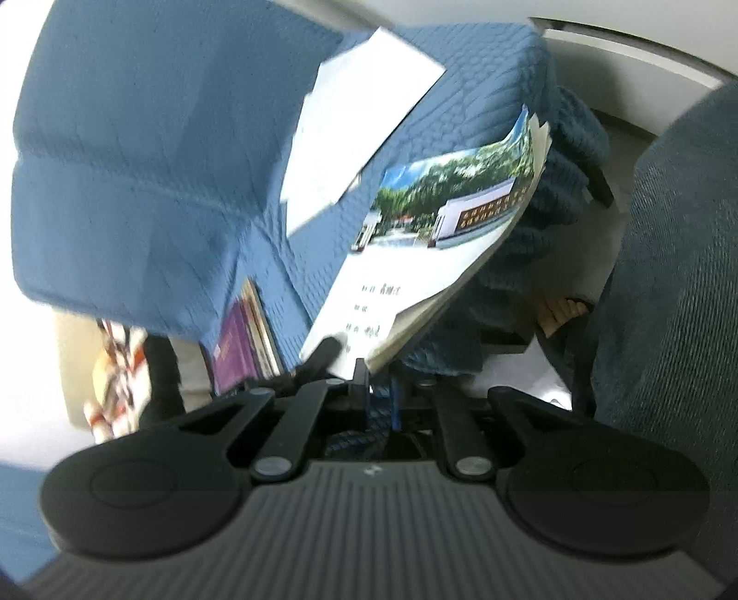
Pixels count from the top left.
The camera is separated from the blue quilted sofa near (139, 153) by 0.41 m.
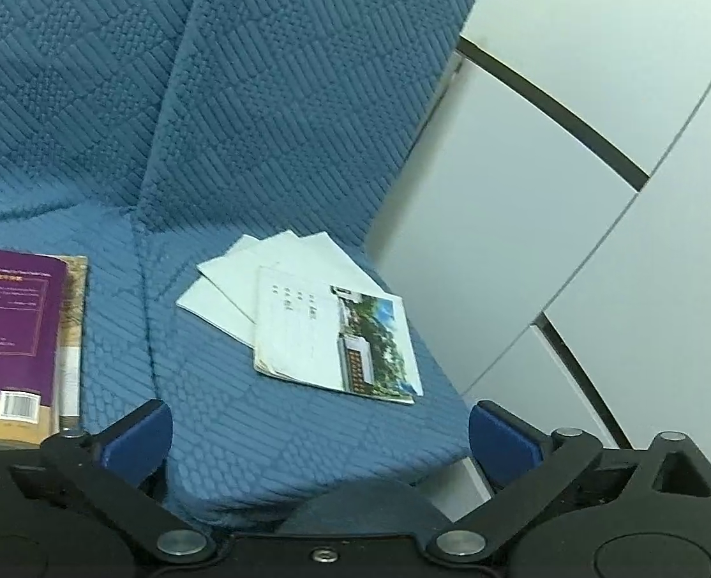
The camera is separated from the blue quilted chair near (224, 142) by 0.57 m.
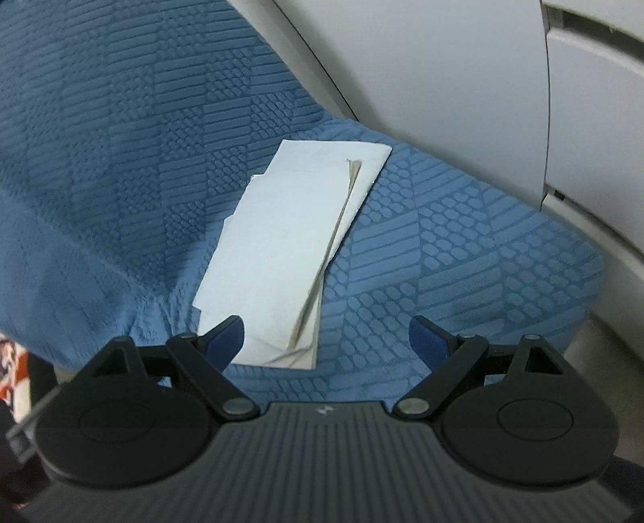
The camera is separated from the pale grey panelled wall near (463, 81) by 0.25 m.
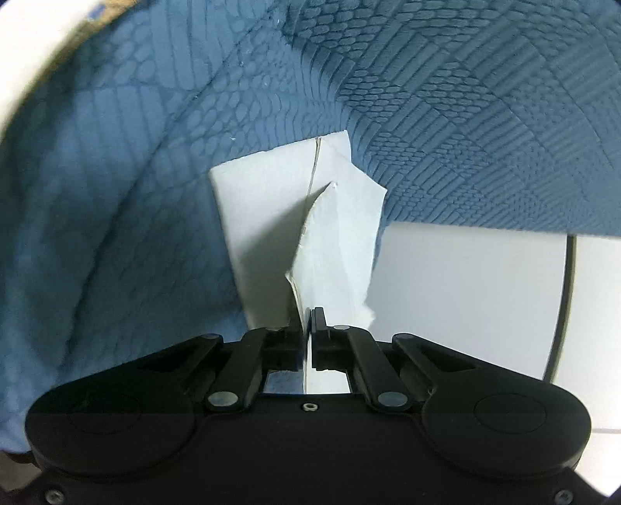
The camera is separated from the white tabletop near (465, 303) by 0.44 m.
